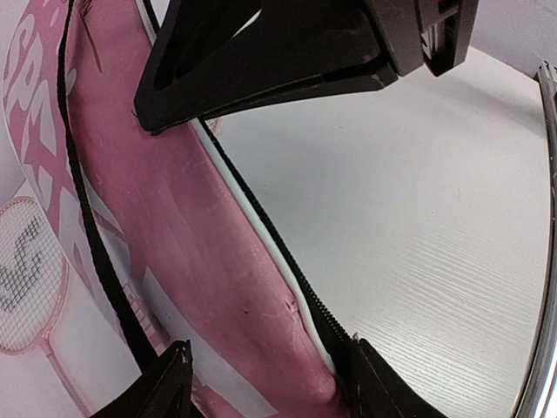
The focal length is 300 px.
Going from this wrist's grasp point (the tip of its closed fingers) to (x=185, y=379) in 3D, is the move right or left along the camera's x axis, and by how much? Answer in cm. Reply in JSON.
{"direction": "left", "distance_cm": 2.4}

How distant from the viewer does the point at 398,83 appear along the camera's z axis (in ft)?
1.258

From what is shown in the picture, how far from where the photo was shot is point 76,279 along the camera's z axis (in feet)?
0.919

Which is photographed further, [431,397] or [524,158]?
[524,158]

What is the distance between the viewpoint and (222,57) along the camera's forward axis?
61 millimetres

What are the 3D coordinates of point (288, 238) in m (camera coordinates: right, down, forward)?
(0.018, 0.033, 0.287)

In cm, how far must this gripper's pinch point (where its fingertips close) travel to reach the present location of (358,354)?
3.1

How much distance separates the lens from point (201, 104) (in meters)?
0.073

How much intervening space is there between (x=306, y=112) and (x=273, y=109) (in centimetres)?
4.3

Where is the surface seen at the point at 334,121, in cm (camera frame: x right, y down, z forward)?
(8.0, -10.3, 35.5)

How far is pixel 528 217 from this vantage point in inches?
10.62

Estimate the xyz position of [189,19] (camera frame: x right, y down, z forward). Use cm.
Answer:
(-2.3, -5.3, 7.2)

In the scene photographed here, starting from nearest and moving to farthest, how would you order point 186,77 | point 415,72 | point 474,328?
1. point 186,77
2. point 474,328
3. point 415,72

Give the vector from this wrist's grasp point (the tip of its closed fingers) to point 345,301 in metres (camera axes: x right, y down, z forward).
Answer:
(0.068, 0.036, 0.160)

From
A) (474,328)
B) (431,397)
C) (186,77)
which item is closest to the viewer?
(186,77)

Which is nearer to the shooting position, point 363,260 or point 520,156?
point 363,260

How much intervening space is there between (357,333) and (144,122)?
23.7 cm

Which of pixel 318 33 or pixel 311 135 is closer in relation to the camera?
pixel 318 33

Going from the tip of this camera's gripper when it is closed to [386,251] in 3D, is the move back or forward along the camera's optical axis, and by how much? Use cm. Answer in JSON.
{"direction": "forward", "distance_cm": 17.9}

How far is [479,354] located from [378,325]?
11.6cm

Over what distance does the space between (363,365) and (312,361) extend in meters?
0.016

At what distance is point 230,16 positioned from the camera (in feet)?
0.264

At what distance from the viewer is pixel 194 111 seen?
7.7cm

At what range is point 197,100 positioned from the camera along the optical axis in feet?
0.235

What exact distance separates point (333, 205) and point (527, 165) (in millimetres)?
300

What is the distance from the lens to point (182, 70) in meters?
0.085

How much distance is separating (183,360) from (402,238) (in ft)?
0.833
